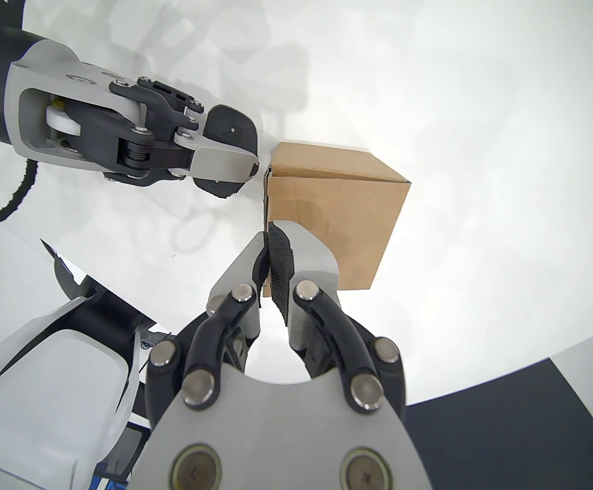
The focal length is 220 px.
Operator: Tell me the distance from the viewpoint to the spot at pixel (173,50).
Robot: 6.3 inches
Operator: Tell me the distance from the viewpoint to the spot at pixel (61,215).
Robot: 9.7 inches
Operator: Tell me the distance from the viewpoint to the spot at pixel (362,49).
Robot: 6.0 inches
Operator: Tell me the distance from the viewpoint to the spot at pixel (360,71).
Robot: 6.3 inches
Operator: Tell me the distance from the viewpoint to the spot at pixel (114,337).
Robot: 23.0 inches
Operator: Tell me the distance from the viewpoint to the spot at pixel (337,220).
Robot: 5.2 inches
